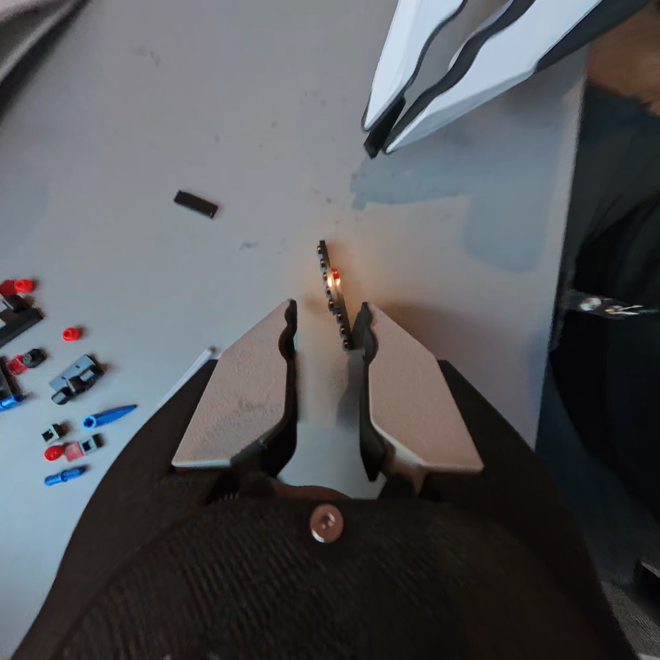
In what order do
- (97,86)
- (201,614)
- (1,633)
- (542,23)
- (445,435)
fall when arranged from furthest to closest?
(97,86) > (1,633) > (542,23) > (445,435) > (201,614)

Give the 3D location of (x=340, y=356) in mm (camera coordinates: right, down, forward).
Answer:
(6, 15, 158)

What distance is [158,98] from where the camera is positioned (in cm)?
17.1

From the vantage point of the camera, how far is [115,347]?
0.506 ft

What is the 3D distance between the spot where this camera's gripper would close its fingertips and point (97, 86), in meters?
0.197

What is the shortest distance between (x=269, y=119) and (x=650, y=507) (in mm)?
387

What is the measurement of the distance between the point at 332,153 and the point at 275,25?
0.096 meters

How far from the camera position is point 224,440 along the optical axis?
68mm

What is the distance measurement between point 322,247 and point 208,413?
11.3 cm

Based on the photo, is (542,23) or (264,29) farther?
(264,29)

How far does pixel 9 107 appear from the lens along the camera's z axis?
16.7cm

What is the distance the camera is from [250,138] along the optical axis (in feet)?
0.561

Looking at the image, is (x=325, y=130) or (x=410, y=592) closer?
(x=410, y=592)

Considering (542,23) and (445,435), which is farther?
(542,23)

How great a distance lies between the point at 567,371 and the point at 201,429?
0.905 ft

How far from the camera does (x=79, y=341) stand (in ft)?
0.504

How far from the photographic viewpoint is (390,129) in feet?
0.452

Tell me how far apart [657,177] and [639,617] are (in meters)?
1.233

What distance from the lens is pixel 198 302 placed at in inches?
6.25

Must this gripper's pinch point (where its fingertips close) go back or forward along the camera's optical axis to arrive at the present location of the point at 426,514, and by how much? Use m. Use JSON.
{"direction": "back", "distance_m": 0.101}

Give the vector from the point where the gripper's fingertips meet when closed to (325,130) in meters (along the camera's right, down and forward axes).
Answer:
(-0.003, -0.110, 0.021)

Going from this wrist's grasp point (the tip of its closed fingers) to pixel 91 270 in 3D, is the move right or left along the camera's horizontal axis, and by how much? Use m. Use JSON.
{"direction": "left", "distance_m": 0.136}

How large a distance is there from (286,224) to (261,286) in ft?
0.134

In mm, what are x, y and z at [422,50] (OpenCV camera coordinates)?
(38, -113, 112)

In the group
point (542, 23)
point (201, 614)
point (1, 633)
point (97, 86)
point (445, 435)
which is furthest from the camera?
point (97, 86)

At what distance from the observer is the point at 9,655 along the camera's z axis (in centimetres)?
13.6

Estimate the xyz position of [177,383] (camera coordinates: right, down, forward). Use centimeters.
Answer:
(-8.4, 3.0, 15.3)
